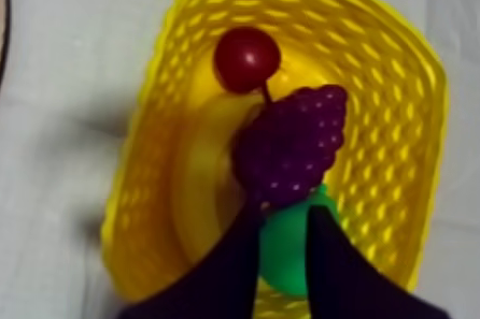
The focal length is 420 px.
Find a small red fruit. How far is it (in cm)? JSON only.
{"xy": [246, 58], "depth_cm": 27.6}
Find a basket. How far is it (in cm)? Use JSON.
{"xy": [400, 63], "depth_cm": 27.8}
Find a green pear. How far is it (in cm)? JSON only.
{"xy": [286, 242], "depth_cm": 25.7}
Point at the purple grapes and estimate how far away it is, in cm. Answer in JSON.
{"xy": [292, 144], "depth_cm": 26.9}
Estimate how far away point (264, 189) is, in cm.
26.6
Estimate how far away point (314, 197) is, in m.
0.288
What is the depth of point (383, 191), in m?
0.284
